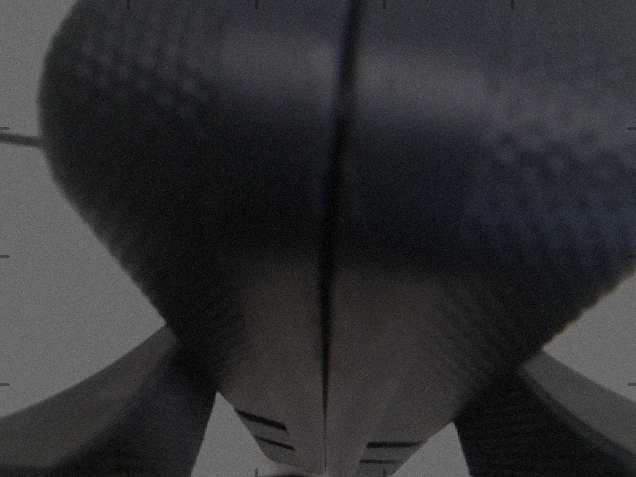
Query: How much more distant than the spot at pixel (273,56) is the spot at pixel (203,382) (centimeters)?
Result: 6.2 cm
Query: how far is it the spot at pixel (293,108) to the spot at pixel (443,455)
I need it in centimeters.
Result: 22.9 cm
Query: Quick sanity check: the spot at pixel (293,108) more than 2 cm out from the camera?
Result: yes
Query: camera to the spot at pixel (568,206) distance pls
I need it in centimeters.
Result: 4.6 cm
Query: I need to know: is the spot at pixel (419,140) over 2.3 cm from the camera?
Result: yes
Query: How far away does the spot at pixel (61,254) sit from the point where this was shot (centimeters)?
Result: 25.8 cm
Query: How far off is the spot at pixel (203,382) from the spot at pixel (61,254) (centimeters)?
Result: 18.8 cm
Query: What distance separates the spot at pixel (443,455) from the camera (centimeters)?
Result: 23.0 cm
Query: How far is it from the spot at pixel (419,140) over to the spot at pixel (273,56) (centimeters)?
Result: 1.5 cm
